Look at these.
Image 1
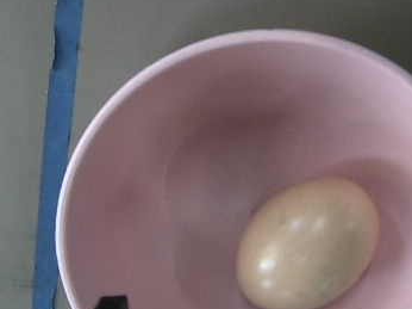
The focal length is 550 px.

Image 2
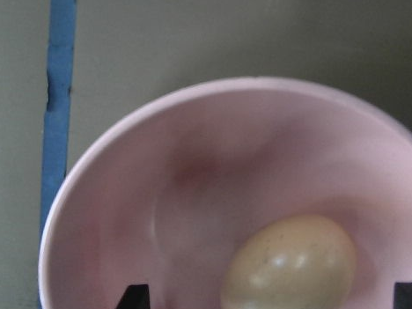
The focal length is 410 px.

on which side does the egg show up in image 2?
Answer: Right.
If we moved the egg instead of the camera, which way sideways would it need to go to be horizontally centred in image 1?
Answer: Left.
